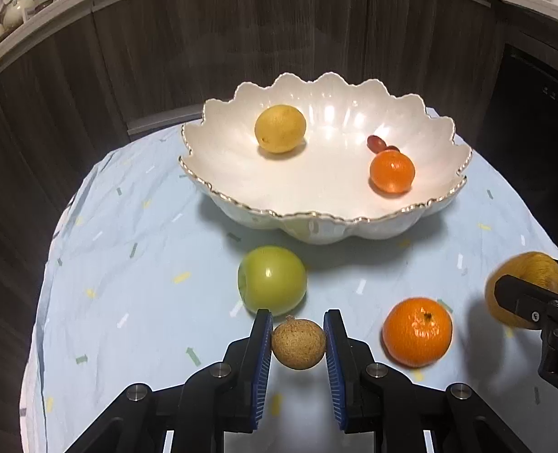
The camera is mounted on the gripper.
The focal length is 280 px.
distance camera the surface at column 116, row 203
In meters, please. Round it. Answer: 0.29 m
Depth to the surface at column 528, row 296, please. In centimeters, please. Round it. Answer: 9 cm
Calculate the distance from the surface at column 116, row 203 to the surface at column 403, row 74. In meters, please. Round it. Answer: 0.67 m
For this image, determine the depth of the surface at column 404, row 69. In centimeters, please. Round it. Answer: 57 cm
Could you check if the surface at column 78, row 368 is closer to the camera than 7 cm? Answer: No
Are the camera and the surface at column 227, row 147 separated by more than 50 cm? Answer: No
